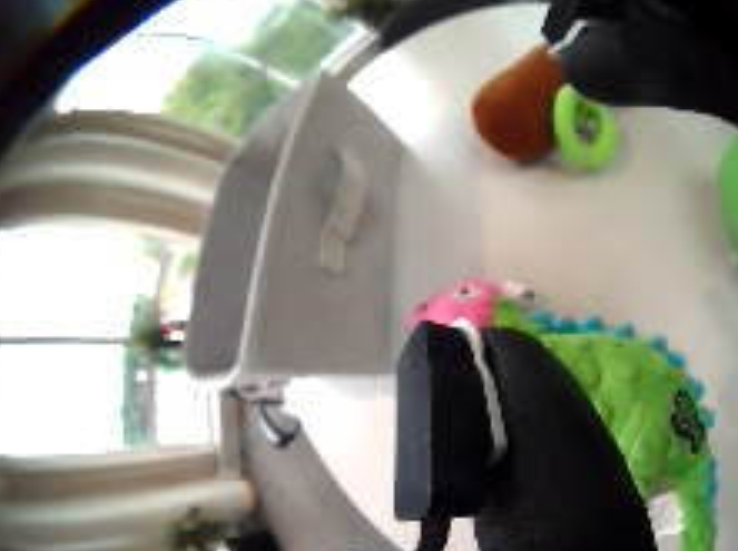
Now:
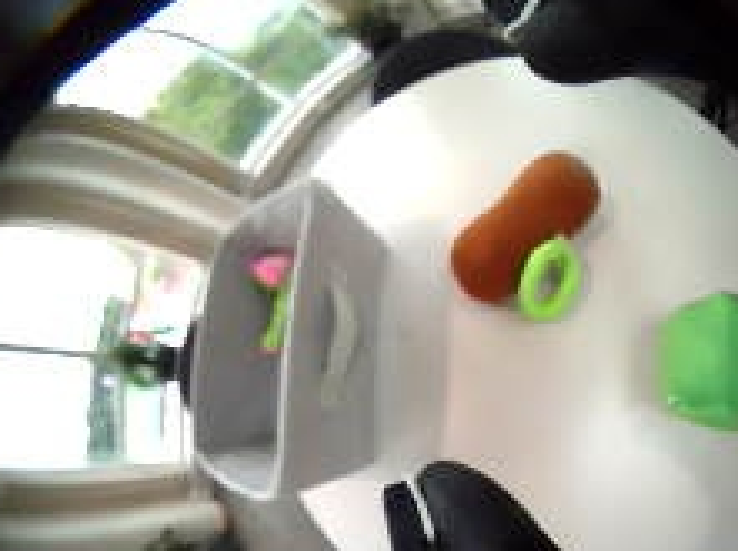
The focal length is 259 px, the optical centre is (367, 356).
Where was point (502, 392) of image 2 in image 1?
[561, 251]
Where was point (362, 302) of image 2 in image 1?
[376, 183]
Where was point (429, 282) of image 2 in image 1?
[454, 163]
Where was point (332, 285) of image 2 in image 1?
[338, 147]
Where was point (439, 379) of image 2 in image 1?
[477, 252]
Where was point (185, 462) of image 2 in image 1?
[214, 442]
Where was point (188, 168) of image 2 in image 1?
[204, 151]
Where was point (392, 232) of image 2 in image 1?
[406, 128]
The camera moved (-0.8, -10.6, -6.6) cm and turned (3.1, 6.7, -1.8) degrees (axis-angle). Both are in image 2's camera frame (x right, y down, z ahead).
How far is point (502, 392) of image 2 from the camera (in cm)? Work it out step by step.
In image 1: (561, 251)
Lens distortion: too large to triangulate
Depth by eye ≈ 24.9 cm
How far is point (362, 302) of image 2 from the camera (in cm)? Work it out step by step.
In image 1: (376, 183)
Lens distortion: too large to triangulate
Depth by eye ≈ 32.2 cm
